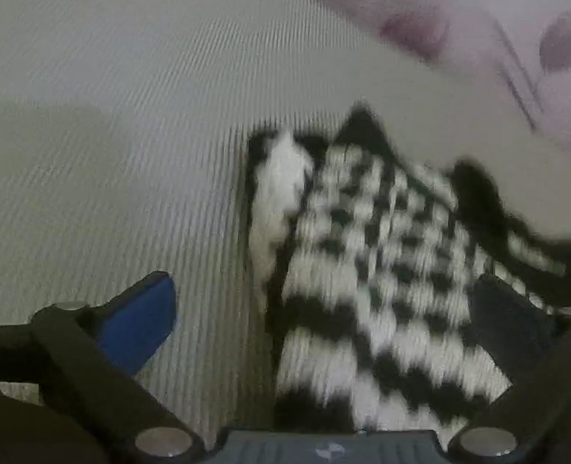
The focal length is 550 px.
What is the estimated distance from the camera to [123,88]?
240mm

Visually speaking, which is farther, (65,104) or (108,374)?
(65,104)

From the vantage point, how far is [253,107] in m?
0.285

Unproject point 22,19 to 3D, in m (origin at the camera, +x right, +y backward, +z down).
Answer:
(-0.130, -0.229, -0.097)

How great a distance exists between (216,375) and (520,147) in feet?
1.345

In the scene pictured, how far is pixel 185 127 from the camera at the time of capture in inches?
9.74

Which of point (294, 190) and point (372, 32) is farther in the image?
point (372, 32)

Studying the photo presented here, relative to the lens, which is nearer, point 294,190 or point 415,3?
point 294,190

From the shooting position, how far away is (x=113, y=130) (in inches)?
8.69

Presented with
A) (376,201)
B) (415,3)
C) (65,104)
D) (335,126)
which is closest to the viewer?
(65,104)

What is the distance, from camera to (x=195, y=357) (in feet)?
0.577

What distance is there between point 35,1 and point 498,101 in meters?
0.440

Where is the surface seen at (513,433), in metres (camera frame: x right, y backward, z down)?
(0.029, -0.065, 0.028)

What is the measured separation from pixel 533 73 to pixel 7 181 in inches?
19.05

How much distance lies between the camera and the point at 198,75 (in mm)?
278

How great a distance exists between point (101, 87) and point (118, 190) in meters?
0.061

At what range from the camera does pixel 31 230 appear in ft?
0.559

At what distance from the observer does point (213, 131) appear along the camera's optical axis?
25.7 cm

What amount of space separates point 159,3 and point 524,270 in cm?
27.2

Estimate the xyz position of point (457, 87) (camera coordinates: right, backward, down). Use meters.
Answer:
(0.162, -0.486, -0.134)

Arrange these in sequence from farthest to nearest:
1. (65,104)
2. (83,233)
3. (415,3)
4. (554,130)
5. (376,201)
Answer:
(554,130)
(415,3)
(376,201)
(65,104)
(83,233)

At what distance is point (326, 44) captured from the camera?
38.8cm

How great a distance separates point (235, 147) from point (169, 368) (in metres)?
0.122
